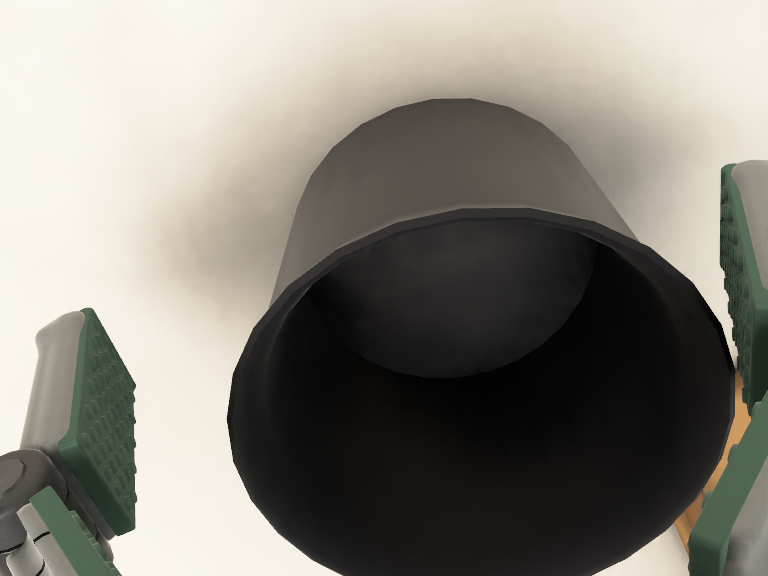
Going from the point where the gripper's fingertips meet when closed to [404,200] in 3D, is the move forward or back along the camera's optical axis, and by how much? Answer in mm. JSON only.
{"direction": "back", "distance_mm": 32}

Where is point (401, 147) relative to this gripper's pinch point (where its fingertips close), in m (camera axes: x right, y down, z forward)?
(0.000, -0.030, -0.006)

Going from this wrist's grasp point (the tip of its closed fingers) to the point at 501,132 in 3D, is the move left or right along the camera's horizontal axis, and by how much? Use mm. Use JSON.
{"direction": "right", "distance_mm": 22}

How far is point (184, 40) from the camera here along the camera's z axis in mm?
174

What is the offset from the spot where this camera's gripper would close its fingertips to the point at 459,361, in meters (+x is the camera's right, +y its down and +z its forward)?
(0.019, 0.024, 0.059)

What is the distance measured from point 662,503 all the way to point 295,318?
0.098 m

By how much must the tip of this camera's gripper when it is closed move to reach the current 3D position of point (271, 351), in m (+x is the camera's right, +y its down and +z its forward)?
(-0.027, 0.014, -0.016)

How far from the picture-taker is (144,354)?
22.1 cm

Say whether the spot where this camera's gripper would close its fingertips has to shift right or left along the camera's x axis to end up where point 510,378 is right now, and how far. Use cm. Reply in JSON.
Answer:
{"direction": "right", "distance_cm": 3.4}

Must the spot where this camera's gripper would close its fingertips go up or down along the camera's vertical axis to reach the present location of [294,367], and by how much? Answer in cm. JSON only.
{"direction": "down", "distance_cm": 2.1}

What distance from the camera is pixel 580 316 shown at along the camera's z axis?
0.665 ft

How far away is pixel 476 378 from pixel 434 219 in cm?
11.6

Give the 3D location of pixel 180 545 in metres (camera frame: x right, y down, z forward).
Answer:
(-0.077, 0.098, 0.264)

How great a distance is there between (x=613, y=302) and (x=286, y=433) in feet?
0.299

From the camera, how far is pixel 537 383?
0.664ft

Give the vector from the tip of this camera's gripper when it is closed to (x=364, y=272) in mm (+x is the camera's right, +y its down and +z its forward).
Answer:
(-10, -3, 43)

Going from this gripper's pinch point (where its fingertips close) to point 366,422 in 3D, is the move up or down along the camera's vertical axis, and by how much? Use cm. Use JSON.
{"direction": "down", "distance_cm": 3.8}

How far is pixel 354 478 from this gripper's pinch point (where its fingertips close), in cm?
5.1

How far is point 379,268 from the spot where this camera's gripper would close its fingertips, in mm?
43

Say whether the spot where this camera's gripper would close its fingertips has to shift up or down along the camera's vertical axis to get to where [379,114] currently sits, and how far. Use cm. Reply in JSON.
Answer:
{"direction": "up", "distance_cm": 4.5}
